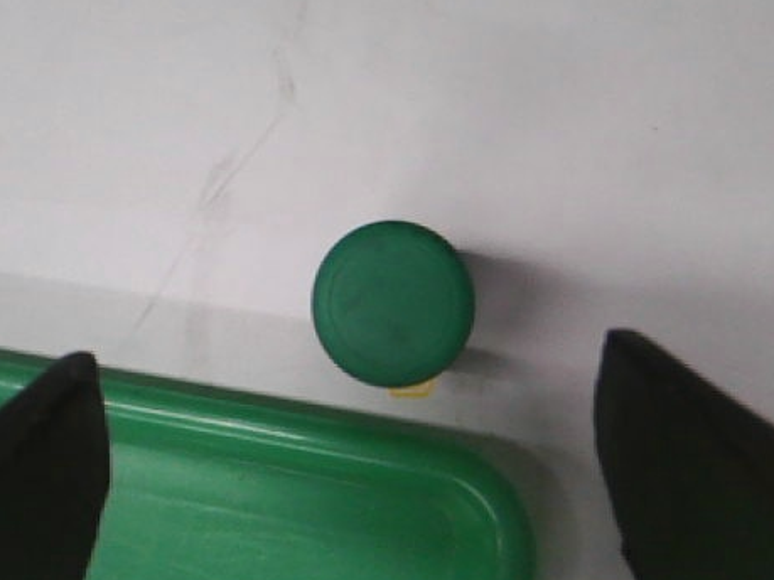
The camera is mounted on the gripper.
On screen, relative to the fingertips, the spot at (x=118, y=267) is higher.
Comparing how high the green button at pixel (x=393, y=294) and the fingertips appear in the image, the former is higher.
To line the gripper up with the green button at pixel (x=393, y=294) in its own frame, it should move 0.9 cm to the right and 2.4 cm down.
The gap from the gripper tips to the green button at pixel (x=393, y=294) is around 8.0 cm.
